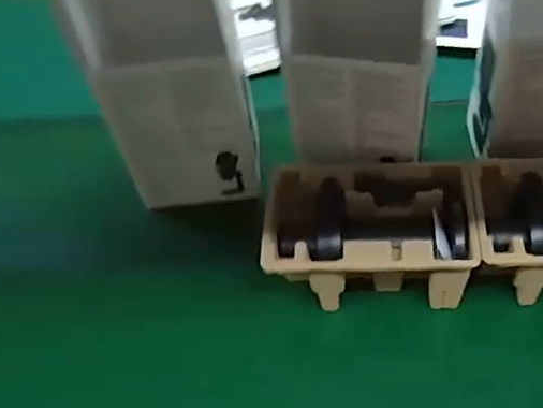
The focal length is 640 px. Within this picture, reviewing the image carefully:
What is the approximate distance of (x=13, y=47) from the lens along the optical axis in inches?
44.29

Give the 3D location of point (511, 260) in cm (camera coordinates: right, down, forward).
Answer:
(24.8, 5.8, 62.8)

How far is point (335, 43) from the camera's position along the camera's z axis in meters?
0.770

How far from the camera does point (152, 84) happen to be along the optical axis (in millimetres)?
726

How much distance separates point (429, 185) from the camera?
71.0 cm

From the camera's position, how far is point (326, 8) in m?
0.749

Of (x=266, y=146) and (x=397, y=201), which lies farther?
(x=266, y=146)

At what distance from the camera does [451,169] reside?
70.6 cm

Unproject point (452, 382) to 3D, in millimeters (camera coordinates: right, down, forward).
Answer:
(235, 231, 790)

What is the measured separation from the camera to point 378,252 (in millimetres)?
651

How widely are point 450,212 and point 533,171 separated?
0.110 metres

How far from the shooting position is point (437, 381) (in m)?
0.801

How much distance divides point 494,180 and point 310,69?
239mm

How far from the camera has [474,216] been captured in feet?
2.174

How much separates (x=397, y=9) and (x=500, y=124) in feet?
0.601

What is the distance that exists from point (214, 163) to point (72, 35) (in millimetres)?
207

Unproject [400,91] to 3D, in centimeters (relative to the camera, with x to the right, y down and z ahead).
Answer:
(13.9, -11.9, 67.2)

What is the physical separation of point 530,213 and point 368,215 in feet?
0.598

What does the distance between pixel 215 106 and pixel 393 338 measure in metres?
0.362

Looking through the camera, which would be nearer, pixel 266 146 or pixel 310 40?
pixel 310 40
